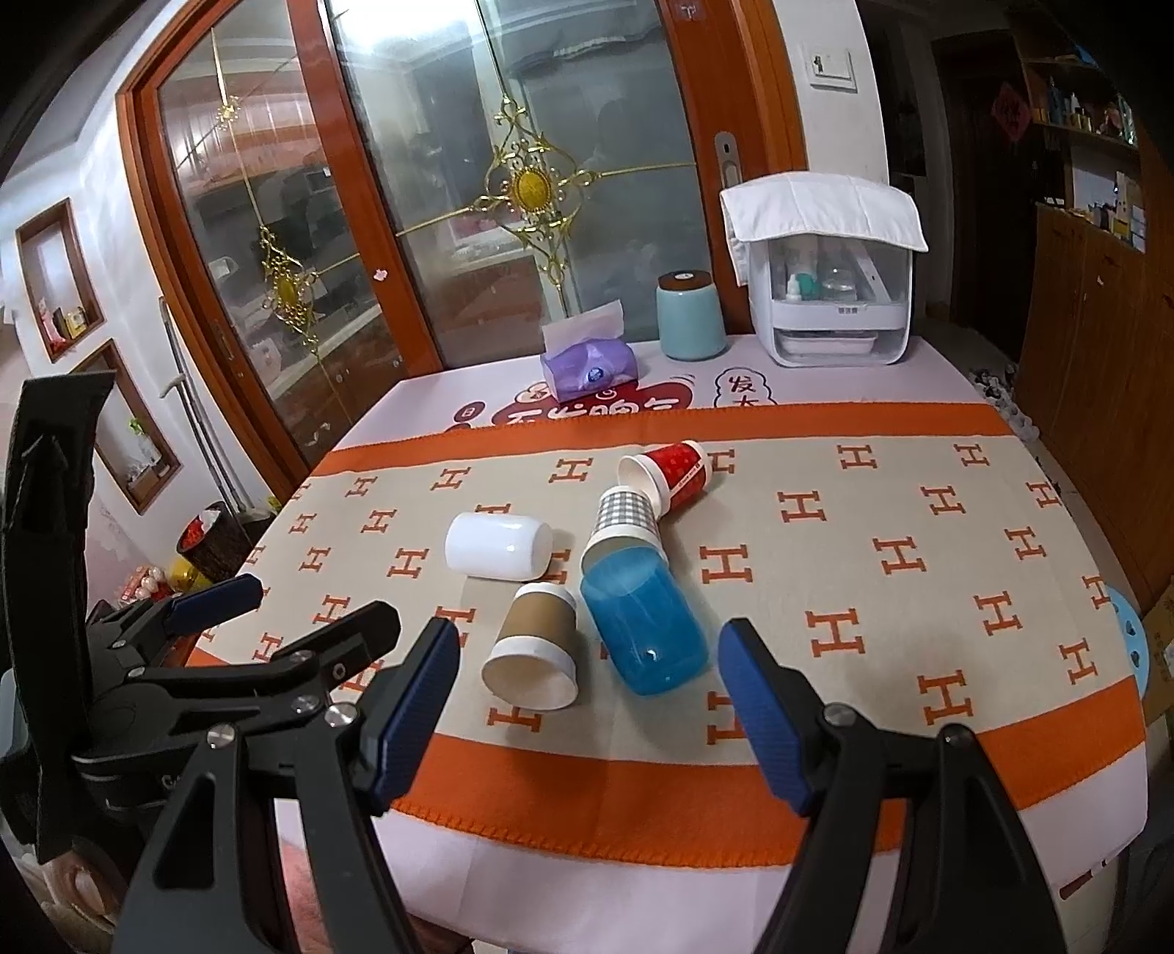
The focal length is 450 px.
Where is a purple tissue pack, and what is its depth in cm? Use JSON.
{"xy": [585, 359], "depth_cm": 66.3}
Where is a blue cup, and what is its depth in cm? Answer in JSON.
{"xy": [646, 624], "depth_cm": 30.9}
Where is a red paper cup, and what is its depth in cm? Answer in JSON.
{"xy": [670, 475], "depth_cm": 42.3}
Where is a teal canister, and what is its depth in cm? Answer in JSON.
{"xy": [690, 323], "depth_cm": 66.2}
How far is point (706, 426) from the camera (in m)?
0.559
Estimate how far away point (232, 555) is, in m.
1.210
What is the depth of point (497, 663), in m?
0.296
